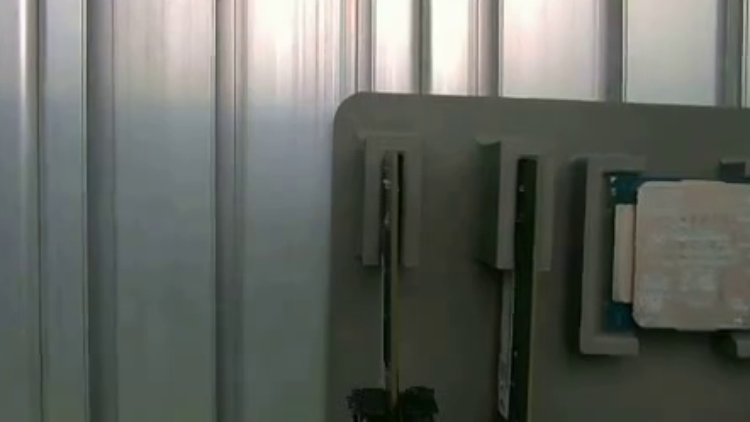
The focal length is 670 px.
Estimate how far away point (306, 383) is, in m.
0.208
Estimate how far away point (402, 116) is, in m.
0.203
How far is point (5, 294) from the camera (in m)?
0.206
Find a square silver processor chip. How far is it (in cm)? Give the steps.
Pixel: (701, 260)
Opposite edges: (704, 182), (704, 329)
Apparent span = 329 - 182 = 147 px
True span ~ 4.3 cm
Depth = focal length * true span / apparent span = 670 * 4.3 / 147 = 19.6 cm
